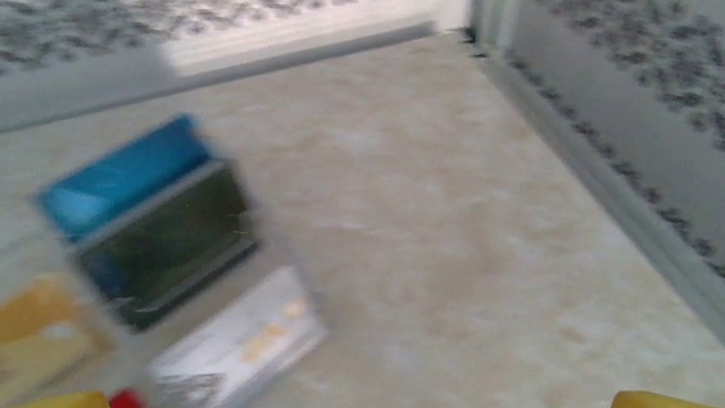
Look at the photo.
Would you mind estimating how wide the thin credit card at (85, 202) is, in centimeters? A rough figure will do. About 3 centimeters.
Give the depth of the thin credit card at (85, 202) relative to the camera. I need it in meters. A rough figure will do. About 0.25 meters.
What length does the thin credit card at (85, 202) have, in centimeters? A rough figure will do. About 8 centimeters.
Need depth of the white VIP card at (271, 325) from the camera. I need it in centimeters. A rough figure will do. About 28 centimeters.
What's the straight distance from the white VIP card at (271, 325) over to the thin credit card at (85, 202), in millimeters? About 114 millimeters.
